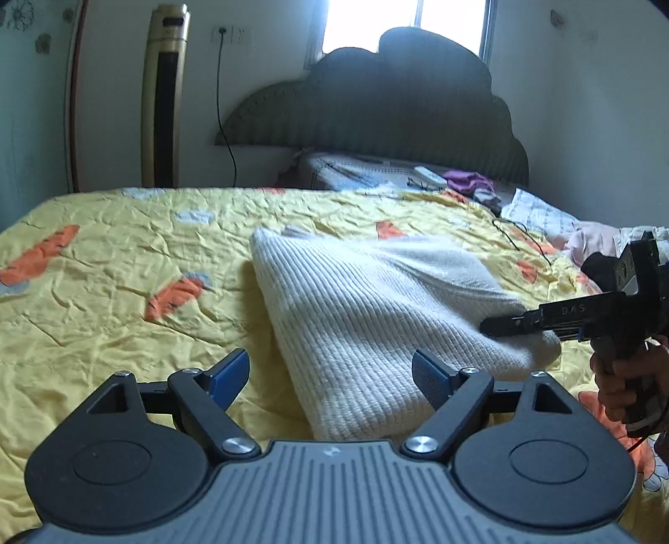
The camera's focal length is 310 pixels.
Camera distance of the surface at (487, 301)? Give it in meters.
0.233

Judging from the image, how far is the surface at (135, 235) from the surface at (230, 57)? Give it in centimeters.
114.4

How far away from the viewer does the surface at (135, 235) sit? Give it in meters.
0.417

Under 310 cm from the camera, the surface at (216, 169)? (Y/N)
Y

